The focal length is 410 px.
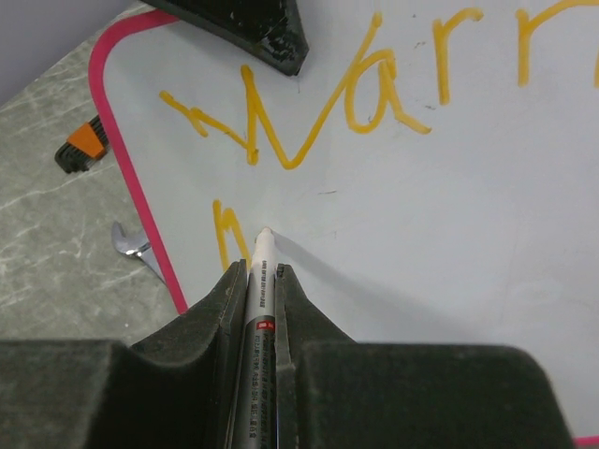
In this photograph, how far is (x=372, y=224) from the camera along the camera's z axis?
0.621ft

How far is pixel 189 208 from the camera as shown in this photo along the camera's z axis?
0.612 ft

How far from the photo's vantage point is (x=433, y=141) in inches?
6.87

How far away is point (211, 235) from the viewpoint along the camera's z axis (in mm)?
192

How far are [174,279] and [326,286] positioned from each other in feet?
0.249

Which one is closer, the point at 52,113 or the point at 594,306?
the point at 594,306

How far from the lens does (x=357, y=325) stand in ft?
0.696

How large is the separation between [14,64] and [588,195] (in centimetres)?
60.5

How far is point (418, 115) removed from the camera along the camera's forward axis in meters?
0.170

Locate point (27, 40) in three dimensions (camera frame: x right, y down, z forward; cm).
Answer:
(-33.9, -23.0, 48.3)

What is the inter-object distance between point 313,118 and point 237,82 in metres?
0.034

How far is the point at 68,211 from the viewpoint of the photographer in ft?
1.328

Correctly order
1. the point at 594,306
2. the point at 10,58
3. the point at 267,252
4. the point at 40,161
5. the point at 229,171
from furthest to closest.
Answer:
the point at 10,58 → the point at 40,161 → the point at 594,306 → the point at 229,171 → the point at 267,252

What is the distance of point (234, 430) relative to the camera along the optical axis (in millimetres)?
84

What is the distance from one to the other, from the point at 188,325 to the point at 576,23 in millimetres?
176

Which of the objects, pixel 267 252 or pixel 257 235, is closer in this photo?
pixel 267 252

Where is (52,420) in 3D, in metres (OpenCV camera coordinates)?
(-0.018, 0.014, 0.029)

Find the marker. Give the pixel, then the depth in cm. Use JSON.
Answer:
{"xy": [259, 299], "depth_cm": 12.4}
